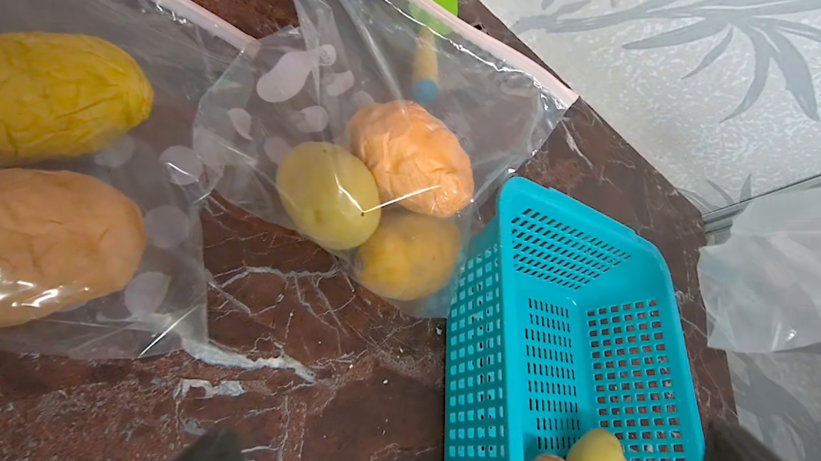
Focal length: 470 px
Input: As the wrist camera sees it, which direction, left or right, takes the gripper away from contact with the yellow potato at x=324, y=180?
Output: Right
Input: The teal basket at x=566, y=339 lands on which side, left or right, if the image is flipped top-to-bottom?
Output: Right
